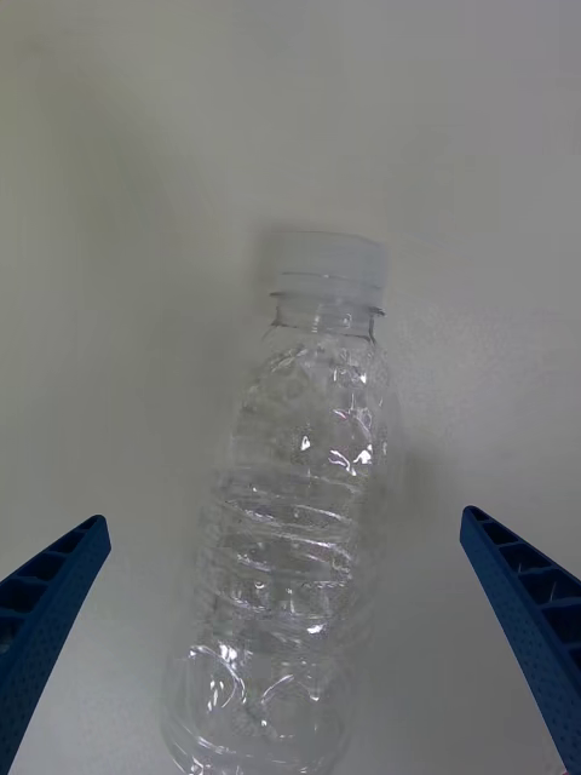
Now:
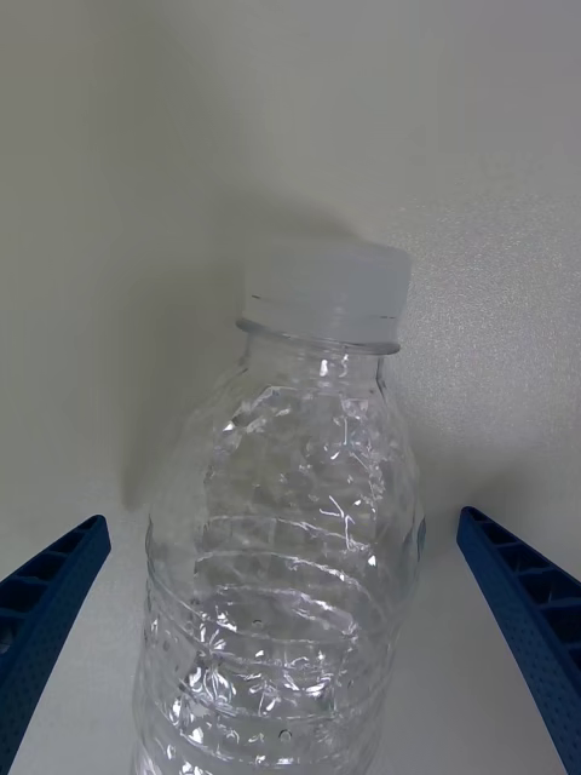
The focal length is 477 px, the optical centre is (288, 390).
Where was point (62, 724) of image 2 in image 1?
[88, 675]
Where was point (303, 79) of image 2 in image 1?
[312, 145]
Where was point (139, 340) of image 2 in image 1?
[184, 327]
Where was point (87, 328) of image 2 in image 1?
[144, 317]
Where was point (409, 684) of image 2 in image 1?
[395, 620]
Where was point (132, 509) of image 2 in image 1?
[168, 465]
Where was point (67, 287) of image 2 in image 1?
[131, 286]
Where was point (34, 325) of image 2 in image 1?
[102, 314]
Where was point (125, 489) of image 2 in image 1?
[163, 449]
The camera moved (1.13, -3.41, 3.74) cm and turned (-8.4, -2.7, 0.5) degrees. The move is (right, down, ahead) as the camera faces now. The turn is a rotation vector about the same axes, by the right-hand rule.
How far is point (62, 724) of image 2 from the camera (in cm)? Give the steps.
In image 1: (88, 675)
Lens distortion: small
Without the rotation = (88, 675) rotated by (8.4, 2.7, -0.5) degrees = (129, 585)
Parallax in y = 585 - 724 = -139 px
Pixels from centre = 585 - 390 = 195 px
Depth = (focal length × move down - pixels from centre × move ahead) / parallax = (477 × (-3.41) - 195 × 3.74) / (-139) = (-1626.57 - 729.3) / (-139) = -2355.87 / (-139) = 16.9 cm
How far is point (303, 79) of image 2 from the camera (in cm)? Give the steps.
In image 1: (312, 145)
Lens distortion: small
Without the rotation = (312, 145) rotated by (8.4, 2.7, -0.5) degrees = (335, 47)
Parallax in x = 335 - 303 = 32 px
Pixels from centre = 335 - 288 = 47 px
Depth = (focal length × move right - pixels from centre × move ahead) / parallax = (477 × 1.13 - 47 × 3.74) / 32 = (539.01 - 175.78) / 32 = 363.23 / 32 = 11.4 cm
